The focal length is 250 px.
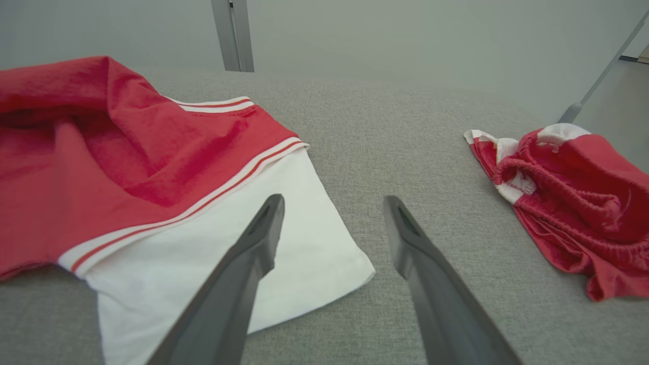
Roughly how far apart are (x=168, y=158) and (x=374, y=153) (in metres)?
0.169

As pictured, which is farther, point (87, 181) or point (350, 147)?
point (350, 147)

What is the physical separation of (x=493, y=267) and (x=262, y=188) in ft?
0.531

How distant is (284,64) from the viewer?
0.637m

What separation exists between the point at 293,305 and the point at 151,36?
729 mm

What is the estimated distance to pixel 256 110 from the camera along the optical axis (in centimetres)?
24.2

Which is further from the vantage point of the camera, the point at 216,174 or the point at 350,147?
the point at 350,147

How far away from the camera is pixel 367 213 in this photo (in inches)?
7.14

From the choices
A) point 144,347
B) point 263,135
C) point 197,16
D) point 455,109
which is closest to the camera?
point 144,347

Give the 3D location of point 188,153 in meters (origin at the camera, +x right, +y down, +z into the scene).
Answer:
(-0.098, -0.019, 0.183)

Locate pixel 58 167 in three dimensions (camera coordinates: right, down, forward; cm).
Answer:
(-17.6, -0.8, 16.1)

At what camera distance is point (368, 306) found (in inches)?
5.47

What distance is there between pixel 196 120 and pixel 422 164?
19.7 centimetres

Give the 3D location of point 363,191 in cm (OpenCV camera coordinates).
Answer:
(3.2, 1.0, 19.6)

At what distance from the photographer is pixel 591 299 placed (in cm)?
14.9

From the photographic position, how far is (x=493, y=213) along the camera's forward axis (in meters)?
0.191

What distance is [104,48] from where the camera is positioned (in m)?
0.602

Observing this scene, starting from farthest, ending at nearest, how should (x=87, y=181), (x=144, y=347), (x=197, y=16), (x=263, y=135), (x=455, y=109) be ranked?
(x=197, y=16), (x=455, y=109), (x=263, y=135), (x=87, y=181), (x=144, y=347)

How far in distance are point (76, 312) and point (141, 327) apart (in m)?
0.048

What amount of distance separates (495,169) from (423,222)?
0.282 feet

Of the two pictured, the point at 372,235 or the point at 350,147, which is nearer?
the point at 372,235

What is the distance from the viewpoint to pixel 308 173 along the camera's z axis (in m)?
0.195

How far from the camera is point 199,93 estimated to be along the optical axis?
0.299m
